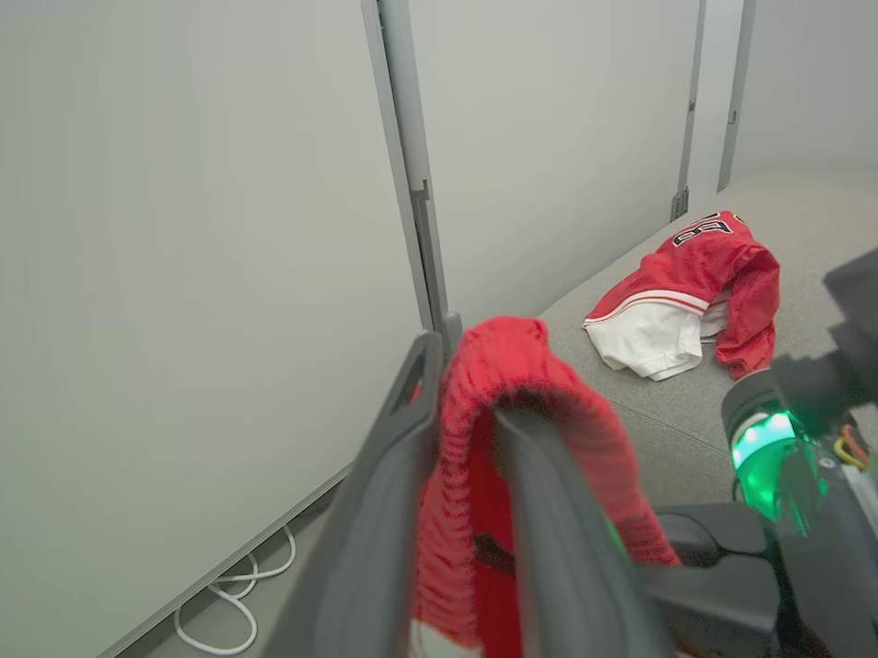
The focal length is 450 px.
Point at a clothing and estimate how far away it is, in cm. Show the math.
Pixel: (650, 321)
Edges: (631, 368), (775, 259)
Apparent size = √((775 - 631)² + (368 - 259)²) = 181 px
Physical size ≈ 17.8 cm
Depth = focal length × physical size / apparent size = 450 × 17.8 / 181 = 44.3 cm
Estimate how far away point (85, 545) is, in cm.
50.1
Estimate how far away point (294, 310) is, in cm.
62.5
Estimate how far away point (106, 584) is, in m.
0.528
